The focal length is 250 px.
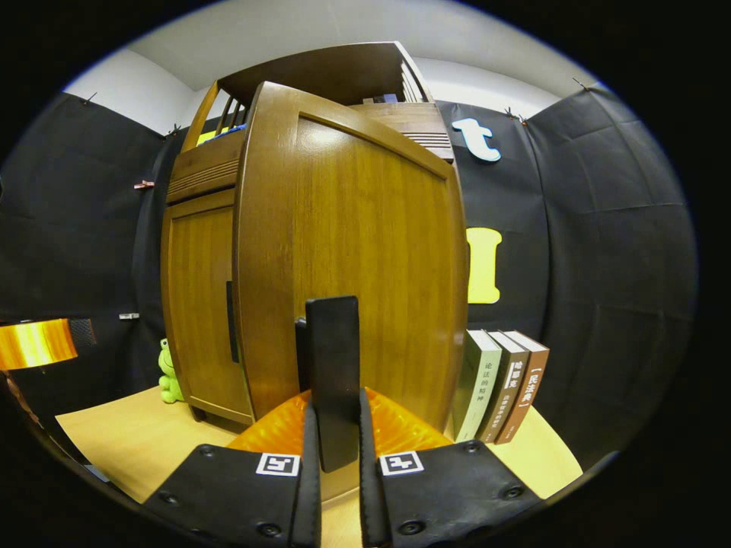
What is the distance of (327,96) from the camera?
0.661m

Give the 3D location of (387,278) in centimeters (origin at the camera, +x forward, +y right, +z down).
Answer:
(21.3, 2.0, 0.5)

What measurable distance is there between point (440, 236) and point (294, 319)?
0.695ft

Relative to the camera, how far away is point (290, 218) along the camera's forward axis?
0.460 feet

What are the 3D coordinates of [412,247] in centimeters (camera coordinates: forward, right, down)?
(24.0, 4.7, -3.0)

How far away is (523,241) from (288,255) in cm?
101.6

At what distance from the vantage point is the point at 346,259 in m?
0.181

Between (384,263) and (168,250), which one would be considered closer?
(384,263)

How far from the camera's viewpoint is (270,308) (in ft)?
0.424

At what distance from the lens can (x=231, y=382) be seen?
1.235ft

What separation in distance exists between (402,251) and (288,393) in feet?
0.553

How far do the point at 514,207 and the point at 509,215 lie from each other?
0.055 metres

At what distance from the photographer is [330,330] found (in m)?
0.117

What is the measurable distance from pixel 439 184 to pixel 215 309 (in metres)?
0.432

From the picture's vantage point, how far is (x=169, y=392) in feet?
1.515

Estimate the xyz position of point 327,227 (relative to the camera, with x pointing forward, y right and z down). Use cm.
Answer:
(16.9, -2.6, -3.8)

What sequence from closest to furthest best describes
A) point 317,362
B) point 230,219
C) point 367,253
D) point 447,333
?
point 317,362
point 367,253
point 447,333
point 230,219

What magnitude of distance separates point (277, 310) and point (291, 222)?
6.1 centimetres

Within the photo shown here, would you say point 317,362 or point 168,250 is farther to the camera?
point 168,250

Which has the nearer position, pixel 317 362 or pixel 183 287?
pixel 317 362

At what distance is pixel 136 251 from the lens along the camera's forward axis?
0.766m

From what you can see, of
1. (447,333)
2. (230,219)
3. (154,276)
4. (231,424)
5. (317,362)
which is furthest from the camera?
(154,276)

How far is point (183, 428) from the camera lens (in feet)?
1.191
